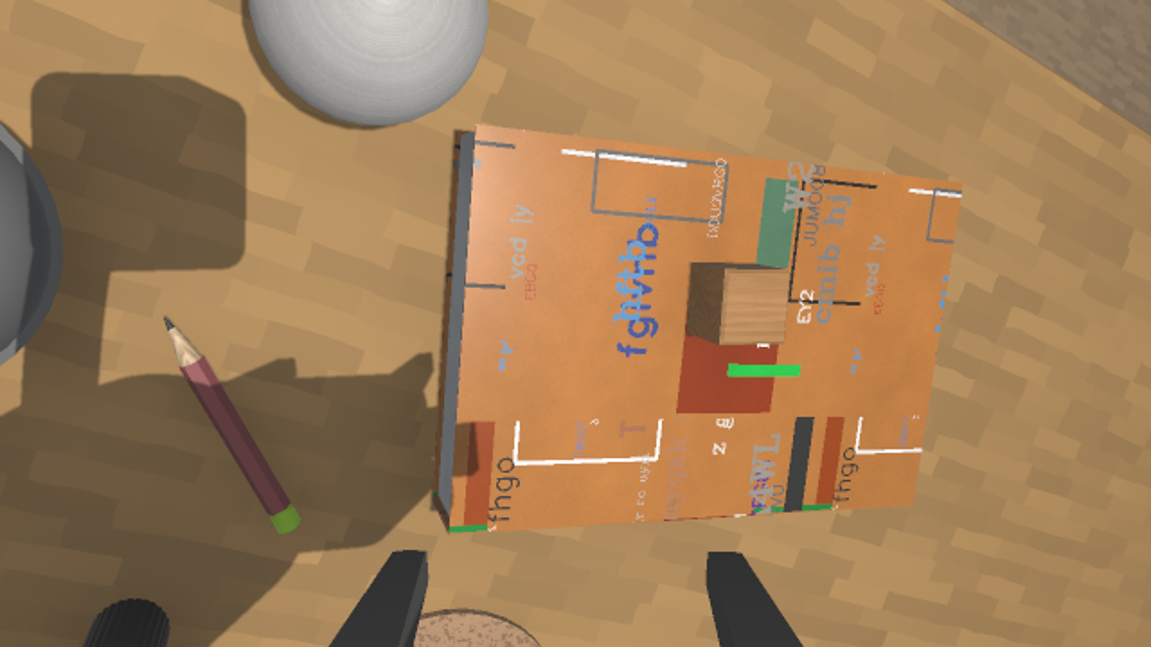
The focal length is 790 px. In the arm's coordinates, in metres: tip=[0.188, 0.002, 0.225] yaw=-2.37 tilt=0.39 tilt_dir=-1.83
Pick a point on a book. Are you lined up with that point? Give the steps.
Book: at (623, 362)
Spot straight below the gripper: (389, 322)
Offset right in the image ≈ 0.080 m
Offset up in the image ≈ -0.014 m
Image right, in the arm's axes = (cos(yaw), sin(yaw)) = (cos(-2.37), sin(-2.37)) = (-0.717, -0.697)
Image up, in the arm's axes = (-sin(yaw), cos(yaw)) = (0.697, -0.717)
Move = offset right * image right + offset up * image up = 0.080 * (-0.717, -0.697) + (-0.014) * (0.697, -0.717) = (-0.067, -0.046) m
Target = tip + move = (0.188, 0.002) + (-0.067, -0.046) = (0.121, -0.044) m
Length of the move = sqrt((-0.067)^2 + (-0.046)^2) = 0.081 m
Lined up (within 0.02 m)? 0.081 >= 0.02, so no
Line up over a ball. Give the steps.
Ball: at (373, 53)
Spot straight below the gripper: (389, 322)
Offset right in the image ≈ -0.008 m
Offset up in the image ≈ 0.085 m
Image right, in the arm's axes = (cos(yaw), sin(yaw)) = (cos(-2.37), sin(-2.37)) = (-0.717, -0.697)
Image up, in the arm's axes = (-sin(yaw), cos(yaw)) = (0.697, -0.717)
Move = offset right * image right + offset up * image up = -0.008 * (-0.717, -0.697) + 0.085 * (0.697, -0.717) = (0.065, -0.055) m
Target = tip + move = (0.188, 0.002) + (0.065, -0.055) = (0.253, -0.053) m
Length of the move = sqrt(0.065^2 + (-0.055)^2) = 0.085 m
Lined up already (within 0.02 m)? 0.085 >= 0.02, so no
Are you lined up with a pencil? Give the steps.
Pencil: at (234, 432)
Spot straight below the gripper: (389, 322)
Offset right in the image ≈ -0.053 m
Offset up in the image ≈ -0.035 m
Image right, in the arm's axes = (cos(yaw), sin(yaw)) = (cos(-2.37), sin(-2.37)) = (-0.717, -0.697)
Image up, in the arm's axes = (-sin(yaw), cos(yaw)) = (0.697, -0.717)
Move = offset right * image right + offset up * image up = -0.053 * (-0.717, -0.697) + (-0.035) * (0.697, -0.717) = (0.014, 0.062) m
Target = tip + move = (0.188, 0.002) + (0.014, 0.062) = (0.202, 0.064) m
Length of the move = sqrt(0.014^2 + 0.062^2) = 0.064 m
Lined up (within 0.02 m)? 0.064 >= 0.02, so no
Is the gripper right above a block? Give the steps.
Block: at (738, 302)
Spot straight below the gripper: (389, 322)
Offset right in the image ≈ 0.111 m
Offset up in the image ≈ 0.011 m
Image right, in the arm's axes = (cos(yaw), sin(yaw)) = (cos(-2.37), sin(-2.37)) = (-0.717, -0.697)
Image up, in the arm's axes = (-sin(yaw), cos(yaw)) = (0.697, -0.717)
Move = offset right * image right + offset up * image up = 0.111 * (-0.717, -0.697) + 0.011 * (0.697, -0.717) = (-0.072, -0.085) m
Target = tip + move = (0.188, 0.002) + (-0.072, -0.085) = (0.116, -0.083) m
Length of the move = sqrt((-0.072)^2 + (-0.085)^2) = 0.111 m
Lined up (within 0.02 m)? 0.111 >= 0.02, so no
